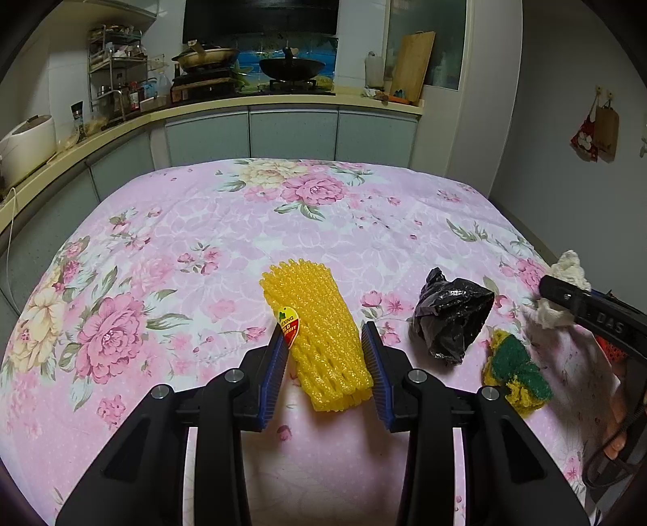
Input: Estimate how far from the lens pixel (174, 310) is.
Output: 160 millimeters
Input: Estimate how far from the lens pixel (361, 135) is.
Output: 968 millimeters
Input: Estimate how far from the lens pixel (228, 343) is.
Output: 147 millimeters
Input: Estimate how far from the lens pixel (294, 416) is.
Output: 117 millimeters
Input: Estimate how far from the lens pixel (326, 186) is.
Output: 311 millimeters
Input: Estimate how far from the lens pixel (213, 291) is.
Output: 177 millimeters
Input: Next, the distance between pixel (329, 185) and pixel (174, 310).
Output: 240 millimeters
Input: Depth to pixel (329, 185), please.
Output: 314 millimeters
